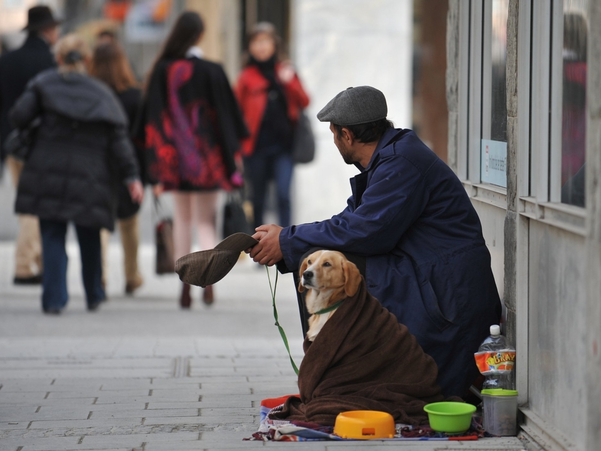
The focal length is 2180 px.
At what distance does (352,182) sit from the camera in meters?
9.45

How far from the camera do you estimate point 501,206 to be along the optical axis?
9704 millimetres

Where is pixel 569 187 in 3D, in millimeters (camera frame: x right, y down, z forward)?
(977, -137, 7892)

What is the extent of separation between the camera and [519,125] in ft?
28.7

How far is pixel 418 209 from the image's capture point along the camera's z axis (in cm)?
905

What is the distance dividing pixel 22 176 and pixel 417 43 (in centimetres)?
1672

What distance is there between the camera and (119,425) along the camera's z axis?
359 inches

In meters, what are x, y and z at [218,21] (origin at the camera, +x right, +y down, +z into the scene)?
(-1.62, -4.03, 43.03)

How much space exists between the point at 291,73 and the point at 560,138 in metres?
12.0

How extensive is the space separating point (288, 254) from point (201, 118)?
23.9 feet

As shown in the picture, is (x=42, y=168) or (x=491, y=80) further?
(x=42, y=168)

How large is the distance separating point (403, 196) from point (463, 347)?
69cm

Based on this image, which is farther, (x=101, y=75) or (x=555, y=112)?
(x=101, y=75)

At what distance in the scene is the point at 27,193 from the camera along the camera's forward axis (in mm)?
14982

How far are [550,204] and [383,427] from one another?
1.09m

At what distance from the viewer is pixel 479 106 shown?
436 inches

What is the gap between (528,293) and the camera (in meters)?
8.74

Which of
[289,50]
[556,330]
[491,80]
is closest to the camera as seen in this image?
[556,330]

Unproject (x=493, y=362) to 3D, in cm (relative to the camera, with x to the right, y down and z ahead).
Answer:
(78, 56, 880)

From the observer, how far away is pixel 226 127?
16.2 m

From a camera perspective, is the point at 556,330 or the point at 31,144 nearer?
the point at 556,330

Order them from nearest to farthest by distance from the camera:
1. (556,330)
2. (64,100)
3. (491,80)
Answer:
(556,330) < (491,80) < (64,100)

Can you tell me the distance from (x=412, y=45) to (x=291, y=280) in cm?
1048
